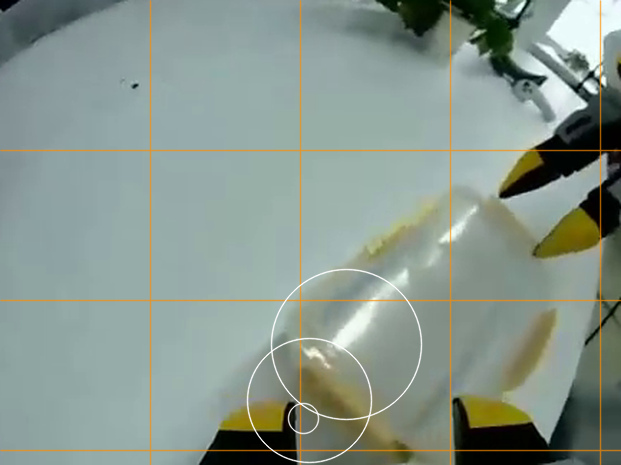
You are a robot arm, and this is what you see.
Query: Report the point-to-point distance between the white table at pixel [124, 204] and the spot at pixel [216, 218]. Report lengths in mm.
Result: approximately 87 mm
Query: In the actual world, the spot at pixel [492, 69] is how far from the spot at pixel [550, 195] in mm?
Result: approximately 498 mm
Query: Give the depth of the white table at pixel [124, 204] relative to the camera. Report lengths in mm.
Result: approximately 223 mm
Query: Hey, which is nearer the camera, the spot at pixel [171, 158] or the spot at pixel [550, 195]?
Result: the spot at pixel [171, 158]
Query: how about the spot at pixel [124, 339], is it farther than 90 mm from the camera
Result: yes
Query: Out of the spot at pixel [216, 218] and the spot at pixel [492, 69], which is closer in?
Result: the spot at pixel [216, 218]
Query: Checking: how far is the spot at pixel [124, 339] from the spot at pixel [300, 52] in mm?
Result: approximately 434 mm
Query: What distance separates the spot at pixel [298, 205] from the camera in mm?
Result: approximately 252 mm
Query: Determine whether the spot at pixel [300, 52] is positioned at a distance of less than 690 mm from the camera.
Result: yes
